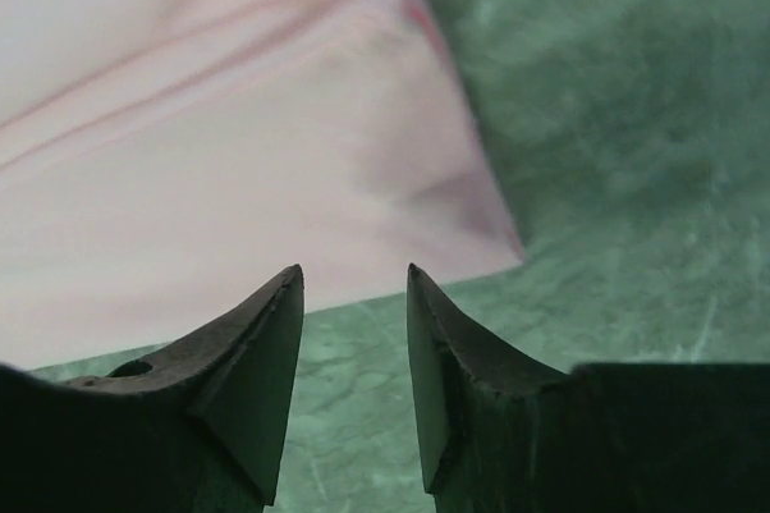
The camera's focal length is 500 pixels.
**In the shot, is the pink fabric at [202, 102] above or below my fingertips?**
above

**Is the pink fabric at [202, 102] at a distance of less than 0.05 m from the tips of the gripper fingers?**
no

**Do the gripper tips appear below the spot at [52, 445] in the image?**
no

